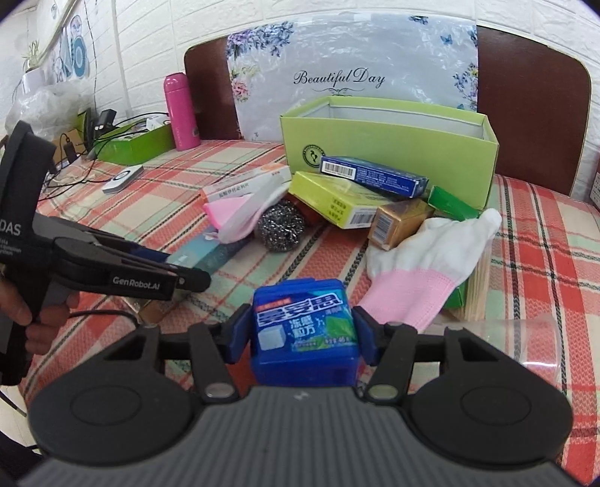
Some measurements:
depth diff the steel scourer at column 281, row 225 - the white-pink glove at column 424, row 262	5.9 cm
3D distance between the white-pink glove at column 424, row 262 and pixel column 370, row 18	40.4 cm
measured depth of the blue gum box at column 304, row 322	11.8 cm
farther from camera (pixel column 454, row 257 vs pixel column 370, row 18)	pixel column 370, row 18
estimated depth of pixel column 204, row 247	24.6 cm
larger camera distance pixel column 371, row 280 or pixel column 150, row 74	pixel column 150, row 74
